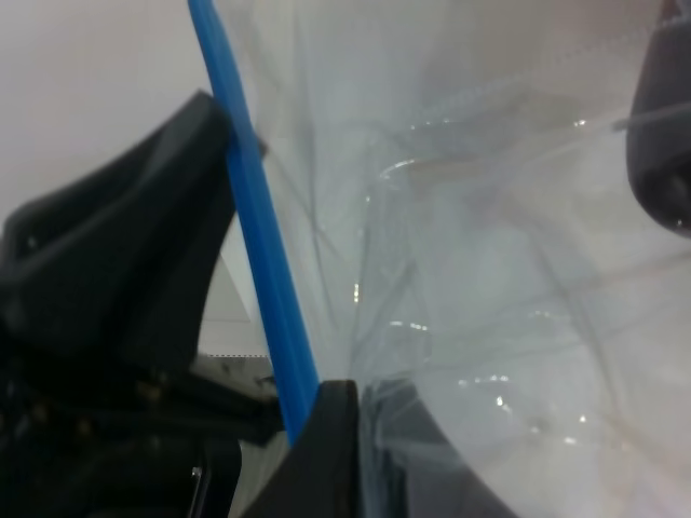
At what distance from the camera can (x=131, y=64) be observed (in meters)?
0.792

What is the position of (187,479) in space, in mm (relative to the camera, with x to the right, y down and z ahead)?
(-136, 190, 574)

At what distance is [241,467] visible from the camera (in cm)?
58.9

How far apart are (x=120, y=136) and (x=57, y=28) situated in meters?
0.144

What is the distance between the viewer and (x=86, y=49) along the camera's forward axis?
0.770 m

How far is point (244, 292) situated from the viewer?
72.7 centimetres

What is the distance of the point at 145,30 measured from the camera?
774 millimetres

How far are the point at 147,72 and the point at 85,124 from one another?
10.5cm

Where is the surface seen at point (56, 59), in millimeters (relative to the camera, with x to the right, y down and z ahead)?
(-336, -238, 771)

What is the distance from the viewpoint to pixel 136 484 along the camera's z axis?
0.558 metres

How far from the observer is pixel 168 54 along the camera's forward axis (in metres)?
0.792

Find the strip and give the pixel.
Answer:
[258, 239]

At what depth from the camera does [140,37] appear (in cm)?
77.6
